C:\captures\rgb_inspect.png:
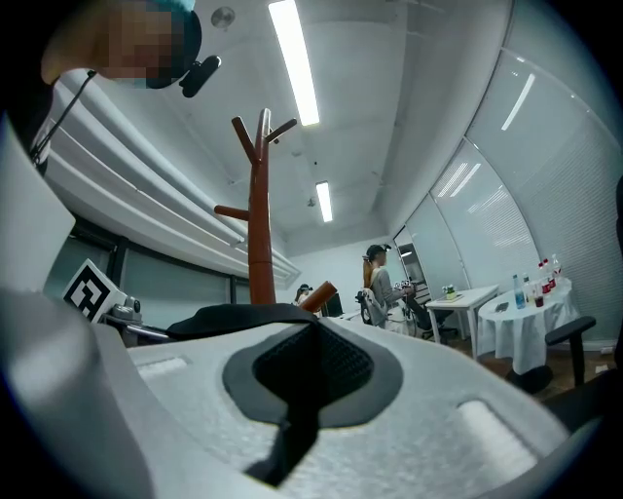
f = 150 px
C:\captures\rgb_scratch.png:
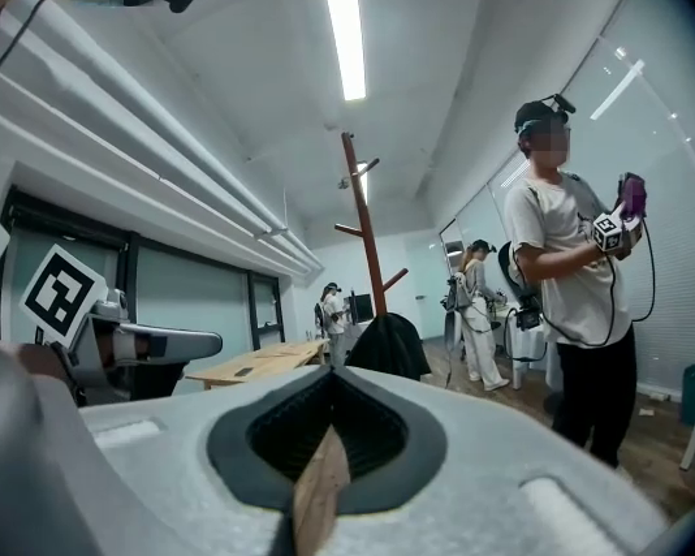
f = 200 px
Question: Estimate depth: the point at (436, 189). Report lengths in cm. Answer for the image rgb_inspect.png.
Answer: 192 centimetres.

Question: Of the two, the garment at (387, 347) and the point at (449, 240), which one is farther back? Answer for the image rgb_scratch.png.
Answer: The point at (449, 240).

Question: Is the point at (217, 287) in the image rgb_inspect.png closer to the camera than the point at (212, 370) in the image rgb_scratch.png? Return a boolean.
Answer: False

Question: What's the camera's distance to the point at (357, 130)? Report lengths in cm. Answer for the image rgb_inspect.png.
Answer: 204 centimetres.

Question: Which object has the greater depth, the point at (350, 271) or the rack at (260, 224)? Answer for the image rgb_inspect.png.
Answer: The point at (350, 271).

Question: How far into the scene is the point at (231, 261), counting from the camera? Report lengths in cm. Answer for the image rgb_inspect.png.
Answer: 203 centimetres.

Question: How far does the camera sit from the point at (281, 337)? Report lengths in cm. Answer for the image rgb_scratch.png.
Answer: 355 centimetres.

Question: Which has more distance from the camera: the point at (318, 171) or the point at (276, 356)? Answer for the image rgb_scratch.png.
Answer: The point at (318, 171).

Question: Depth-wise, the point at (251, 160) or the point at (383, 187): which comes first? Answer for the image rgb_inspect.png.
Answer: The point at (251, 160).

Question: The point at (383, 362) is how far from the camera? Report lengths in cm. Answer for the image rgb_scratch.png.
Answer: 45 centimetres.

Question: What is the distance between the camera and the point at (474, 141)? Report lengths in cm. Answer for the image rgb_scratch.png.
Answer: 235 centimetres.

